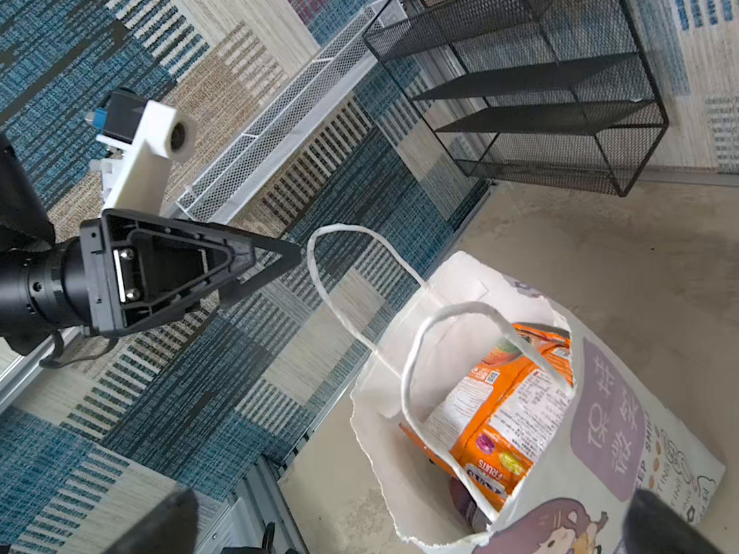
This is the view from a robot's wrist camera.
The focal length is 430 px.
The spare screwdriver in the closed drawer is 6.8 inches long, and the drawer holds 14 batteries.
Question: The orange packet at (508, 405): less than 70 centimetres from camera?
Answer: Yes

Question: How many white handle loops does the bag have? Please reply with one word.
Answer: Two

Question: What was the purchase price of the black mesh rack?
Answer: The photo cannot show that.

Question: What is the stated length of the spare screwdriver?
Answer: 6.8 inches

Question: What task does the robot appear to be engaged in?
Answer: Packing or unpacking a bag.

